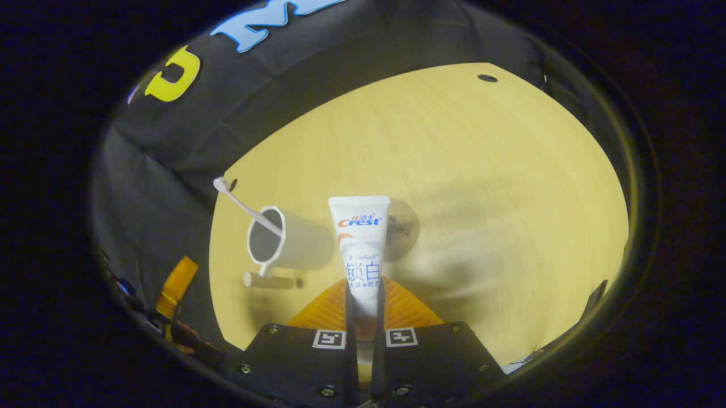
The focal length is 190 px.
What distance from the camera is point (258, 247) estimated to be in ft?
0.708

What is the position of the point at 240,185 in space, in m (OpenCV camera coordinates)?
(-0.399, -0.140, 0.534)

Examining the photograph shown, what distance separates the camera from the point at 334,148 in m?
0.368

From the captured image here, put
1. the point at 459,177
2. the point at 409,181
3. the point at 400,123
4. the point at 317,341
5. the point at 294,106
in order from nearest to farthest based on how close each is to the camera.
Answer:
the point at 317,341 < the point at 459,177 < the point at 409,181 < the point at 400,123 < the point at 294,106

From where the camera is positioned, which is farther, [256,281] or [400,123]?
[400,123]

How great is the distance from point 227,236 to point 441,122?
0.650 m

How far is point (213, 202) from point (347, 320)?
1219mm

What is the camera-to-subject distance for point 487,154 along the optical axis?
0.708 feet

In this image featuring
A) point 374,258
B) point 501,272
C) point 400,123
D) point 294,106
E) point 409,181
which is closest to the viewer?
point 374,258

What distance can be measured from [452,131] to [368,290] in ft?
1.001

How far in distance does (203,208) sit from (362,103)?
103.4 centimetres

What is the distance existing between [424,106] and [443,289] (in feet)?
1.237

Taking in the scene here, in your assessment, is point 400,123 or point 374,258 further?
point 400,123

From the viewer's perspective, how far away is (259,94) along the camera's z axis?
40.1 cm

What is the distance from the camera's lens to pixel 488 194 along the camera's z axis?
0.203 m

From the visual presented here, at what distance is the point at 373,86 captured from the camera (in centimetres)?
40.5

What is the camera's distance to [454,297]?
187 millimetres

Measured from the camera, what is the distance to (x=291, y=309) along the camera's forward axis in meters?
0.280

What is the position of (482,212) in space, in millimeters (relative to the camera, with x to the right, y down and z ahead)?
(160, -13, 202)

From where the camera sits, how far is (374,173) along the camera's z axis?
298 millimetres

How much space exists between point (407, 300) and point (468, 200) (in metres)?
0.180

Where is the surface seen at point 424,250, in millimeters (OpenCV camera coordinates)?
(85, 41, 223)

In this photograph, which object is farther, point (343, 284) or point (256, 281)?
point (256, 281)
